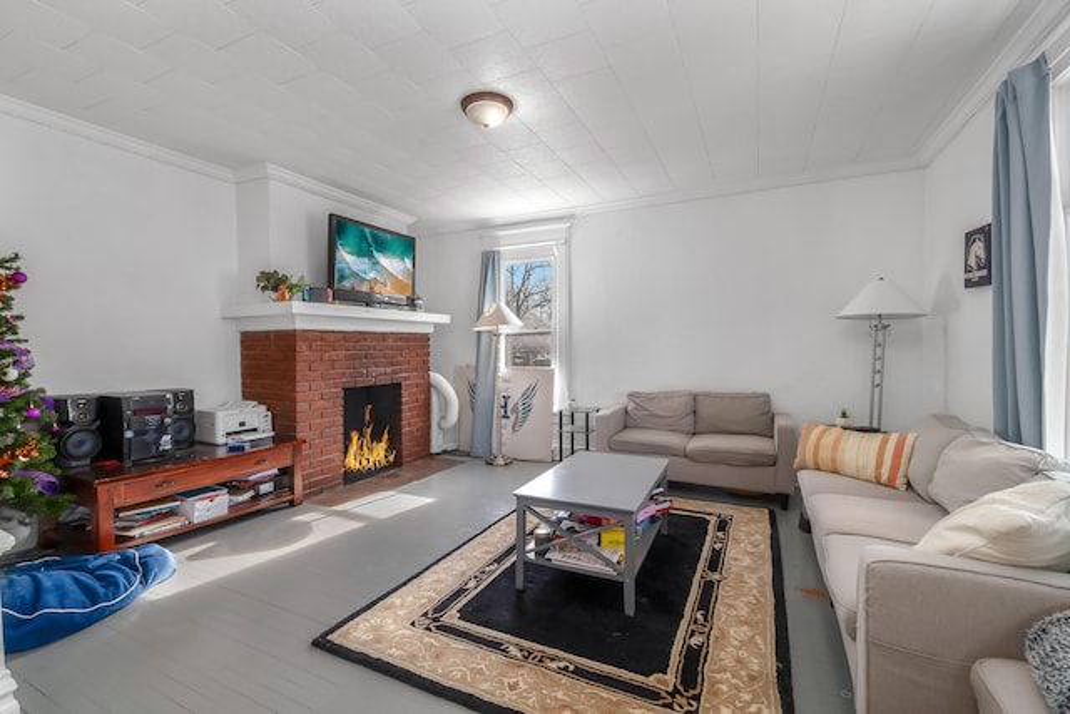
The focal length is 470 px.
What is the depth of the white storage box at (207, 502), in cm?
289.6
